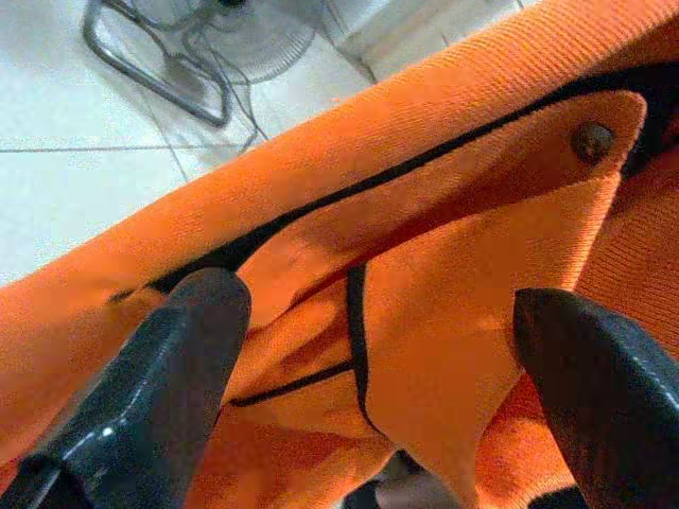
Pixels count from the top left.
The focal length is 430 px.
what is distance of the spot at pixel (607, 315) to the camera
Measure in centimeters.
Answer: 7.7 cm
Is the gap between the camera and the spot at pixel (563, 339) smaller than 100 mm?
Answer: Yes
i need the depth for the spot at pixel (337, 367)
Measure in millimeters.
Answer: 138 mm
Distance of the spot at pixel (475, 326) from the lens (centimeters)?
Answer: 10.4 cm
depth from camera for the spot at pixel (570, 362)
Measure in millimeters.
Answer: 78 mm
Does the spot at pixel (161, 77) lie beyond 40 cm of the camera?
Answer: Yes
